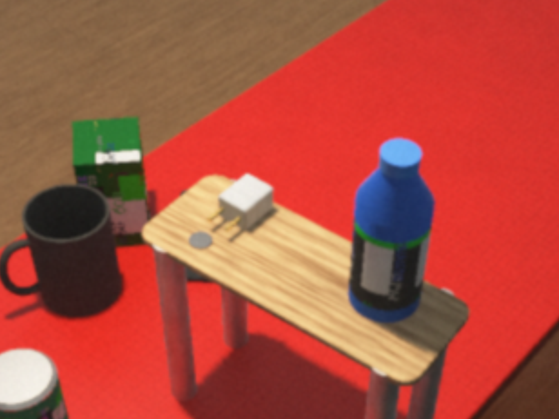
The direct distance between pixel (124, 169) and the mug at (75, 263) works out to 11.8 centimeters.
The range from the camera to the charger at (244, 202) is 88.2 centimeters.
Pixel (40, 227) and pixel (137, 211) are 10.4 centimeters apart.
In this photo, of the mug at (75, 263) and pixel (9, 381), the one closer to the camera is pixel (9, 381).
In this image, the depth of pixel (133, 20) is roughly 265.8 centimeters.
Between pixel (137, 211) and pixel (514, 51), the one lying at greater depth is pixel (514, 51).
